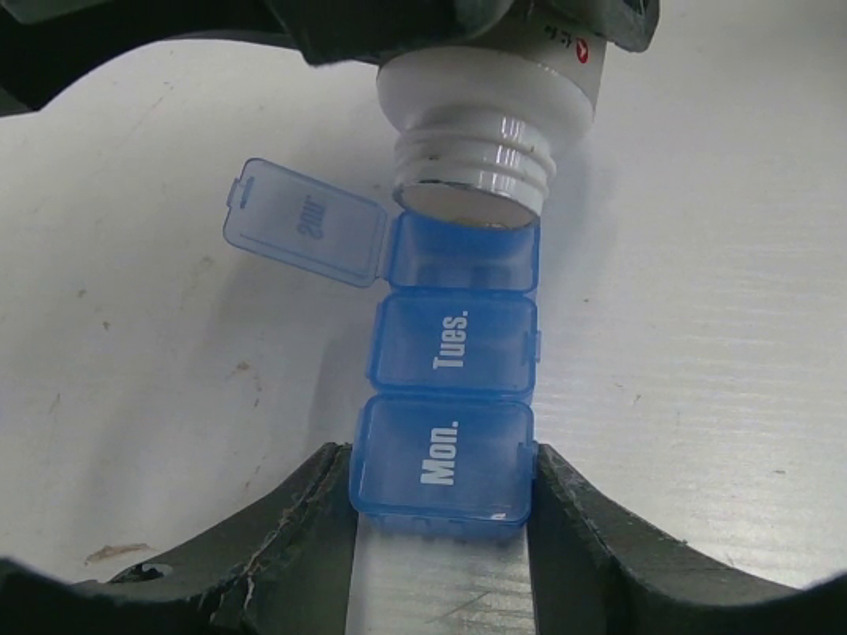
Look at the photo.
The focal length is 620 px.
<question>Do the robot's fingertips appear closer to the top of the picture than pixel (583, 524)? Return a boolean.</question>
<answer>True.</answer>
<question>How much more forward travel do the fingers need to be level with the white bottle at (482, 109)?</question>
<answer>4.5 cm in the pointing direction.</answer>
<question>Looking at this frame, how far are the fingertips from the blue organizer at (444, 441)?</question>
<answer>Looks like 1.6 cm.</answer>
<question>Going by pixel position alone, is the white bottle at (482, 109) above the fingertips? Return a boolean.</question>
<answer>True.</answer>
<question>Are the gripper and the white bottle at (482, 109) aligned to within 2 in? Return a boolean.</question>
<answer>False</answer>
